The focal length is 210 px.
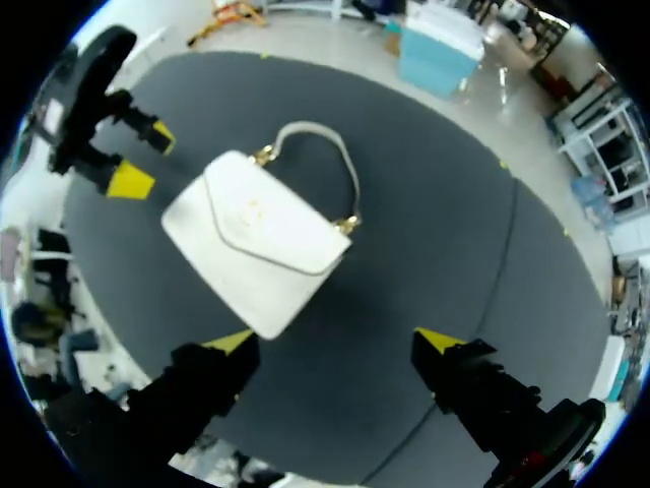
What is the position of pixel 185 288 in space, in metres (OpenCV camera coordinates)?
(-0.212, 0.050, 0.250)

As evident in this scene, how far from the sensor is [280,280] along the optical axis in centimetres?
20.2

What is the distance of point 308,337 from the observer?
24.9cm

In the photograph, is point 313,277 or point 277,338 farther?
point 277,338

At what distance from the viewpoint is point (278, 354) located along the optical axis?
0.24m

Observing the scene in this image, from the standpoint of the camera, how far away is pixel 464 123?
0.33m

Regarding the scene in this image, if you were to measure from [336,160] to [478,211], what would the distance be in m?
0.24

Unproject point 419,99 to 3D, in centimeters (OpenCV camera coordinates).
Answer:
(16.9, -30.6, 32.7)

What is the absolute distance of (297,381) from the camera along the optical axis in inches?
9.43

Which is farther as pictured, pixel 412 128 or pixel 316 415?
pixel 412 128

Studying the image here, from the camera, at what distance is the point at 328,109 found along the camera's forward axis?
0.30 m

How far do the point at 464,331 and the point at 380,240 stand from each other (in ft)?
0.60

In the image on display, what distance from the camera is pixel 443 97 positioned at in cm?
33.1

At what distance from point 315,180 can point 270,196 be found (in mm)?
83

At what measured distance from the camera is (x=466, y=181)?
0.29 meters

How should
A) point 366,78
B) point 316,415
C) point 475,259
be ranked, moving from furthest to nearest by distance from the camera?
point 366,78
point 475,259
point 316,415

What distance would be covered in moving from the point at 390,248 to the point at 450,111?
334mm

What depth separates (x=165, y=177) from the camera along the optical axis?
0.27m

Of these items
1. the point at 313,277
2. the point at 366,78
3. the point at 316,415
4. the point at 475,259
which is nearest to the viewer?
the point at 313,277

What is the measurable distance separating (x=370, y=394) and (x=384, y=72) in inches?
22.65

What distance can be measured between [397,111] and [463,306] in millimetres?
334

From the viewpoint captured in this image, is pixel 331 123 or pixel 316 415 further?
pixel 331 123

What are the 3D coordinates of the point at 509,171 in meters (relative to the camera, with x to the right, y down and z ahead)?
(0.348, -0.163, 0.305)
